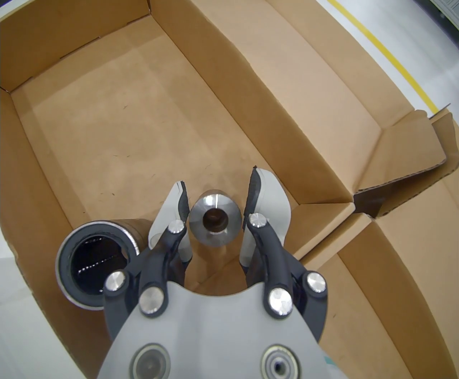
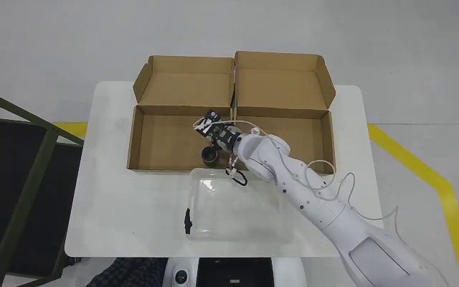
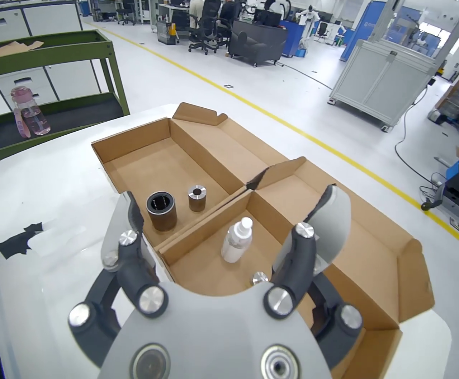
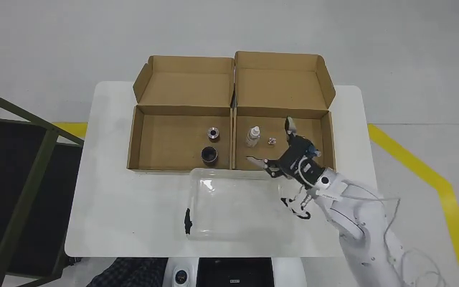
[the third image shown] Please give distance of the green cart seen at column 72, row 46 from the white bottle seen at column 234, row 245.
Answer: Around 86.9 cm
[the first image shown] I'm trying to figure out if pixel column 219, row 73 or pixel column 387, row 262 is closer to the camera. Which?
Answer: Pixel column 387, row 262
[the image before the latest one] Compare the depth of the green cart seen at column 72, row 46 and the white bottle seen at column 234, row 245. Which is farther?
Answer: The green cart
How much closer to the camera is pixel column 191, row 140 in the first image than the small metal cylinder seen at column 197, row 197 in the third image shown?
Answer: 16.4 cm
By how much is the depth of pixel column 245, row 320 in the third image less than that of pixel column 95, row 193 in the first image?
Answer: 11.7 cm
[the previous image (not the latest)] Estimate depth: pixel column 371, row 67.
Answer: Around 212.8 cm
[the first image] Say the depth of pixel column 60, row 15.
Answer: Around 15.4 cm
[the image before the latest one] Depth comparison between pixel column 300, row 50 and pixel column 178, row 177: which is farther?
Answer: Pixel column 300, row 50
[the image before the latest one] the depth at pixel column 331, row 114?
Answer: Around 240.4 cm
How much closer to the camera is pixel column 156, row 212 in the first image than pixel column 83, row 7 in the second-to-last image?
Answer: 420.9 cm
